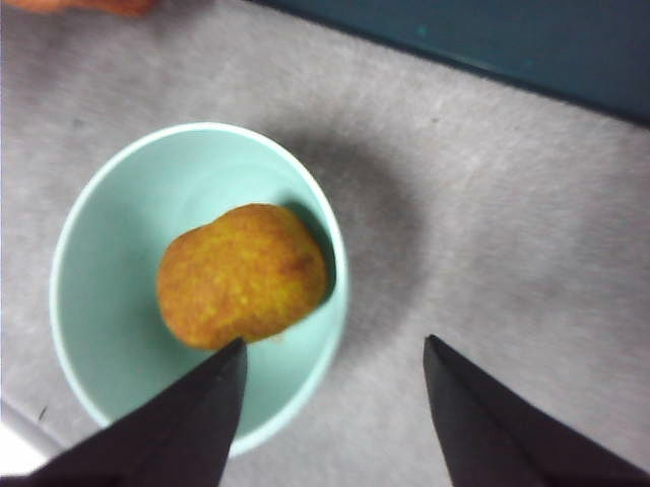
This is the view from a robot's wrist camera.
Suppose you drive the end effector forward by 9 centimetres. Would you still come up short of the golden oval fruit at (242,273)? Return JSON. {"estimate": false}
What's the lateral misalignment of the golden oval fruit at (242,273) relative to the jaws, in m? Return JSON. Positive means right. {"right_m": -0.03}
